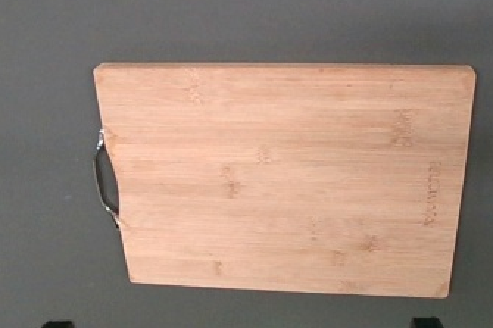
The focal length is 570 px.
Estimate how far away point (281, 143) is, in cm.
51.7
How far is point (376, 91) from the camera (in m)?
0.488
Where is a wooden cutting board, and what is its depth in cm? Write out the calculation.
Pixel: (311, 178)
Edges: (116, 176), (462, 182)
Size in the image = sqrt((462 - 116)^2 + (182 - 176)^2) = 346 px
Real size: about 32.4 cm
Distance from the camera = focal length * real size / size in the image = 570 * 32.4 / 346 = 53.4 cm
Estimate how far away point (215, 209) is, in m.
0.554
